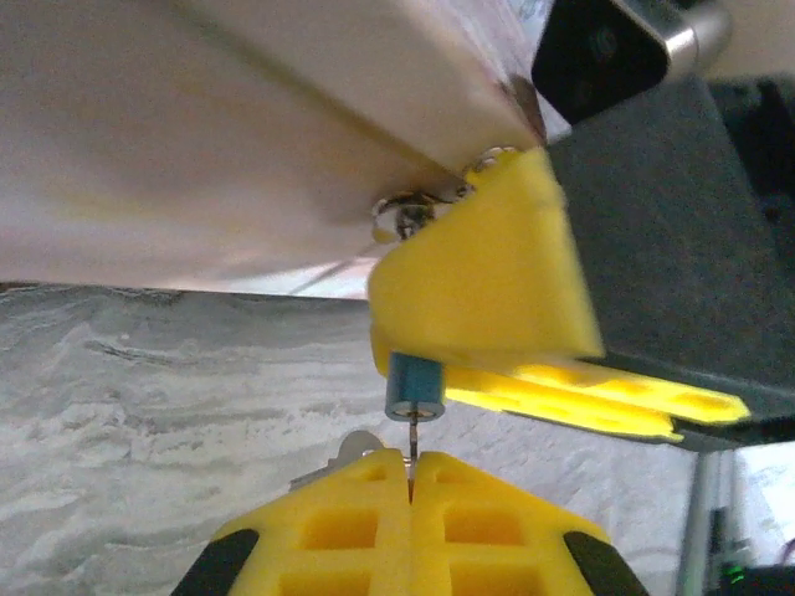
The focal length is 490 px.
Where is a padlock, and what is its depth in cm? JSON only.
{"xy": [413, 386], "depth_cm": 8.7}
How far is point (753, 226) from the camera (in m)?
0.065
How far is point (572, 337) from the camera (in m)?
0.063
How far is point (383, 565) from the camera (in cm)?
5.7
